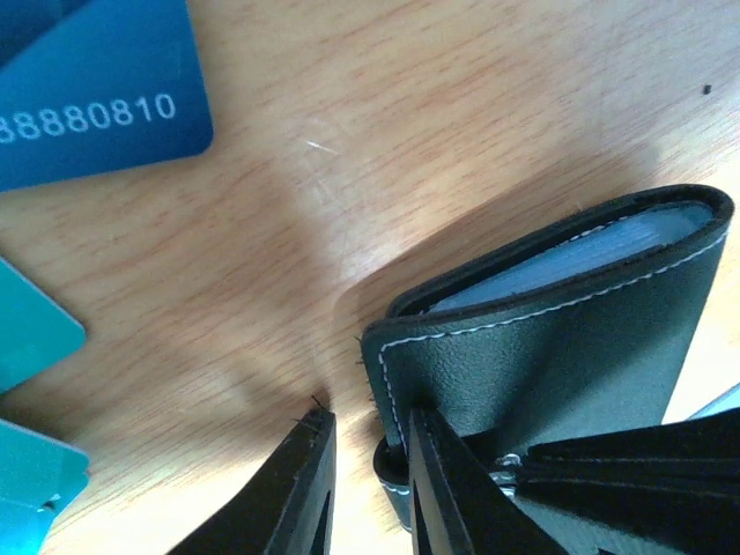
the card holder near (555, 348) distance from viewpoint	8.7 cm
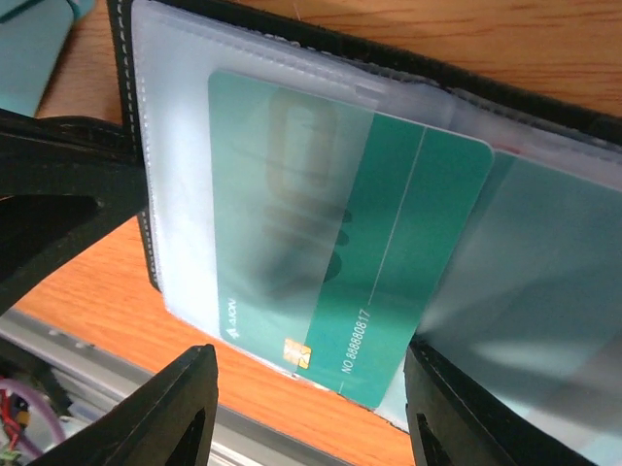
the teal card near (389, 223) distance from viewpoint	7.4 cm
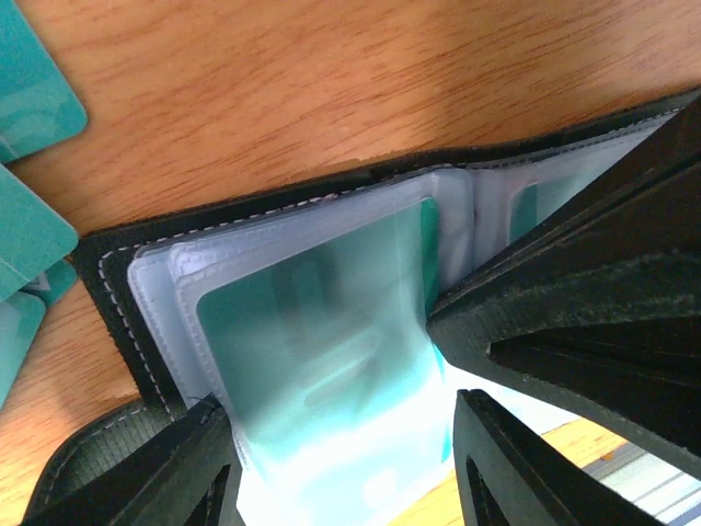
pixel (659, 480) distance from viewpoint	21.1 cm
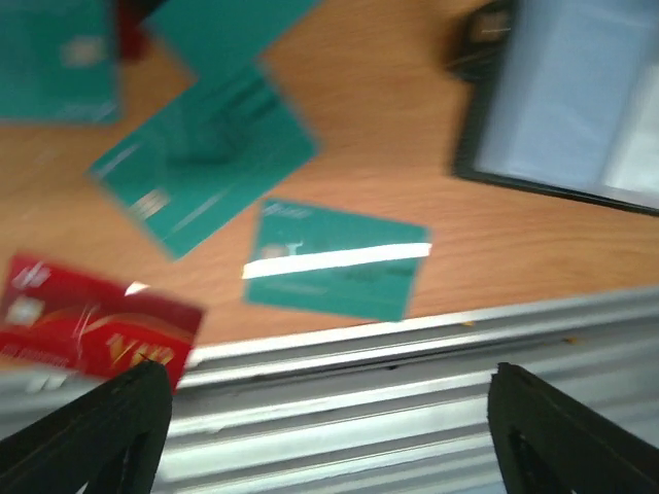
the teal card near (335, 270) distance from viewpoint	20.0 cm
